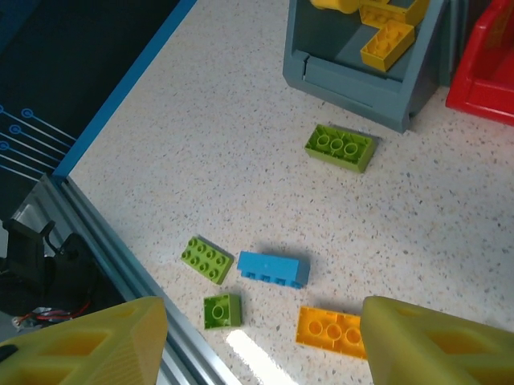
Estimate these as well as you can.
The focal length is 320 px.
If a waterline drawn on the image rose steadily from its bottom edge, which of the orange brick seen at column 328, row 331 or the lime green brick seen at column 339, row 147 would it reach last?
The lime green brick

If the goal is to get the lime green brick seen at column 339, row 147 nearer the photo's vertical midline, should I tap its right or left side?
Right

